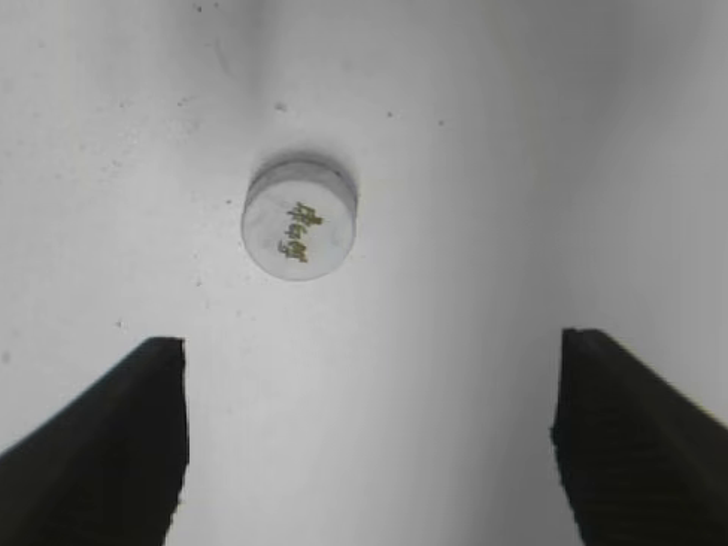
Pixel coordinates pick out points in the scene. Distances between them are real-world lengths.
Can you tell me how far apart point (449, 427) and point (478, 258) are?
0.057 meters

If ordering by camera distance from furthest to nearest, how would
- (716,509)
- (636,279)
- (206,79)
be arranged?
(636,279) → (206,79) → (716,509)

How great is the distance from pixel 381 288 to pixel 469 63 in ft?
0.215

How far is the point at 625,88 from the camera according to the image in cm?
17.9

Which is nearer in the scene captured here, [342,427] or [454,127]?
[454,127]

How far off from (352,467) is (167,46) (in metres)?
0.135

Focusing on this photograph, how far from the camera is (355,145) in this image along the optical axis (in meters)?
0.184

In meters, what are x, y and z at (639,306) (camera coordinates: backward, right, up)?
(-0.207, 0.078, -0.009)

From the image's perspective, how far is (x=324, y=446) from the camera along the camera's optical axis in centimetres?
22.8

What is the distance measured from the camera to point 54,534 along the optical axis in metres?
0.076

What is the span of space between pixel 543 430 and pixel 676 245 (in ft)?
0.228

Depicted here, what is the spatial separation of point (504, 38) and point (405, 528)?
0.518 ft

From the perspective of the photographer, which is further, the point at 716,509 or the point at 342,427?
the point at 342,427

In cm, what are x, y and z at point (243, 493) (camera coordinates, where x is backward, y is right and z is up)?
(-23.6, -3.8, -6.9)

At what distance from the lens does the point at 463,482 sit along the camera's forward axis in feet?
0.774

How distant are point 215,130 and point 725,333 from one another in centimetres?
15.4

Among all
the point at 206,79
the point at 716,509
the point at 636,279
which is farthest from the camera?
the point at 636,279

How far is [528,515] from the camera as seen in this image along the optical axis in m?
0.242

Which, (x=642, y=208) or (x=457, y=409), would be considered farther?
(x=457, y=409)

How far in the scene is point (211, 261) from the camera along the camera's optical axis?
0.651ft

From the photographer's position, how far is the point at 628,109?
181 millimetres

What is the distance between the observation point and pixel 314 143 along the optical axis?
0.184m

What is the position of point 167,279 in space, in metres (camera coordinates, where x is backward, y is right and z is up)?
(-0.201, -0.053, -0.002)
